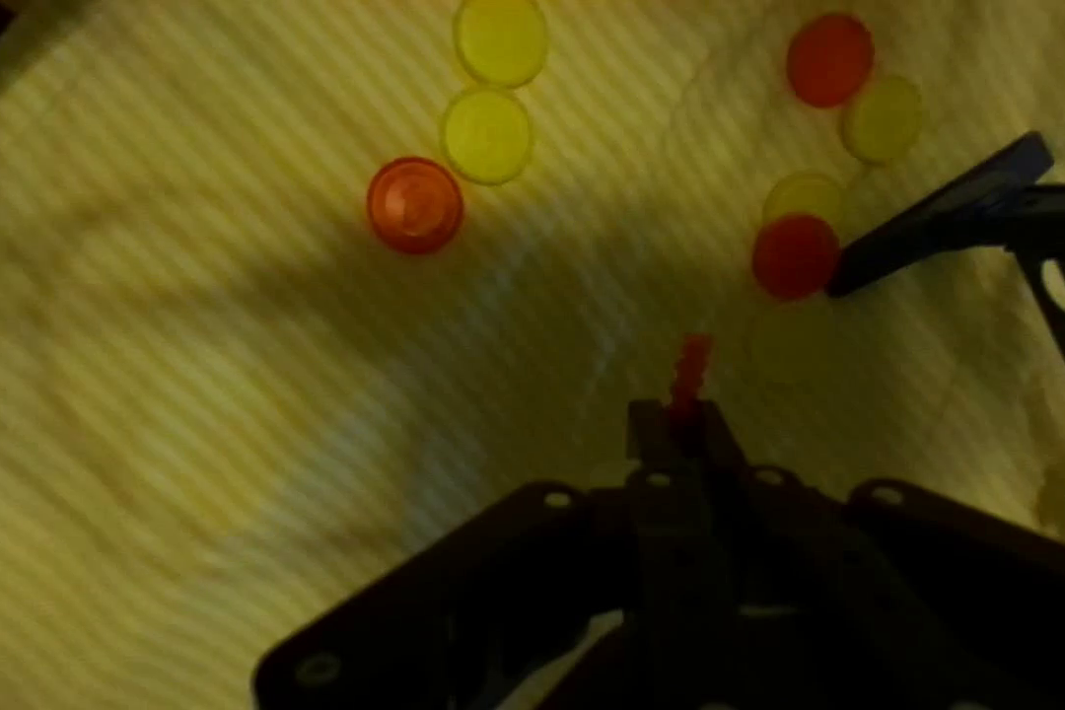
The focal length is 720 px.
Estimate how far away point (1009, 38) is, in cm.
27.2
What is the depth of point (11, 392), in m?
0.237
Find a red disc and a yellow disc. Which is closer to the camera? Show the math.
Red disc: pixel (795, 248), depth ≈ 27.4 cm
Yellow disc: pixel (501, 31), depth ≈ 24.2 cm
Compare the depths: 24.2 < 27.4
Closer to the camera: yellow disc
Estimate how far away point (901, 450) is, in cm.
29.5
